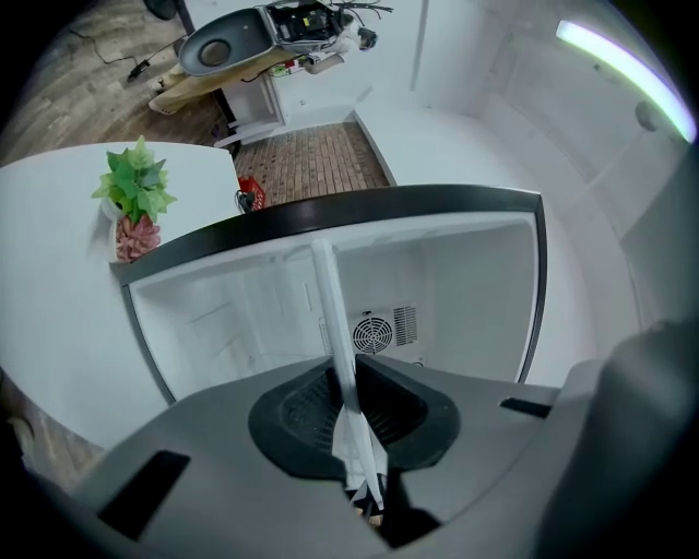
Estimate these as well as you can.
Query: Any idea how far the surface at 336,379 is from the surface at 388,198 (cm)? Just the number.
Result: 11.3
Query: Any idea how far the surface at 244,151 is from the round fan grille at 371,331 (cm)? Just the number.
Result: 214.5
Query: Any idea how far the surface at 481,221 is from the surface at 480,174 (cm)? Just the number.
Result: 146.0
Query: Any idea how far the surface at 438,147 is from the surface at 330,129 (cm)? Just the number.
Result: 111.5
